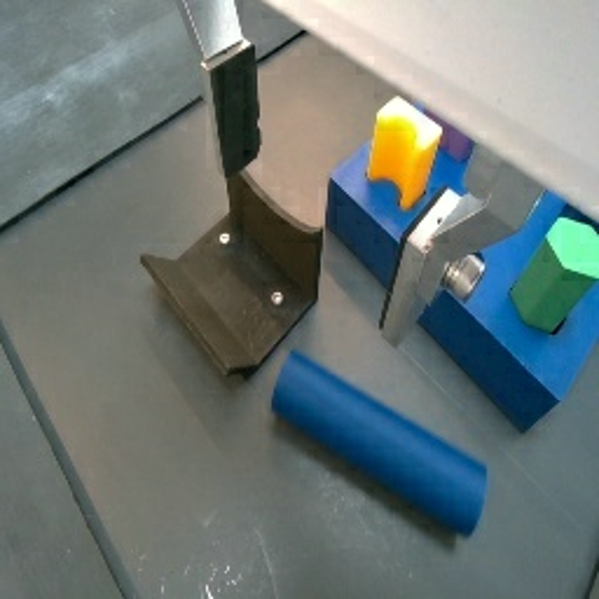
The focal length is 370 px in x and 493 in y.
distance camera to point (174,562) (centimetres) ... 25.1
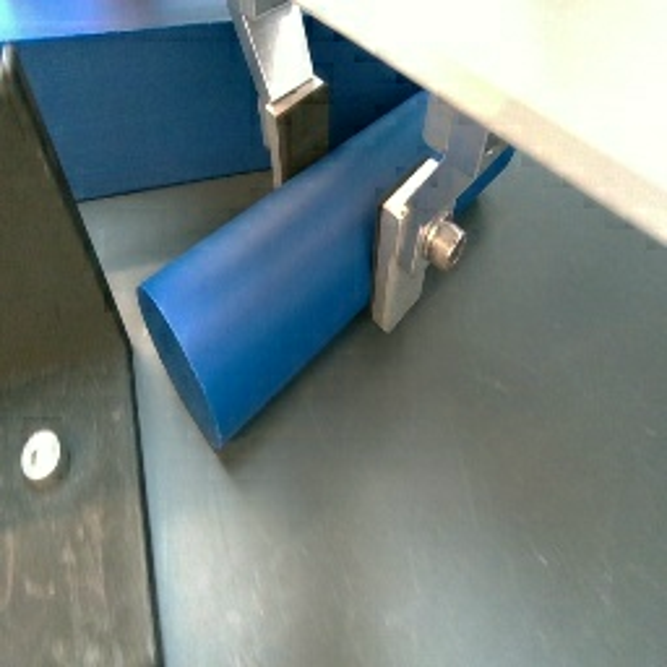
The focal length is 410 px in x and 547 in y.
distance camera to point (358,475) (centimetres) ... 12.4
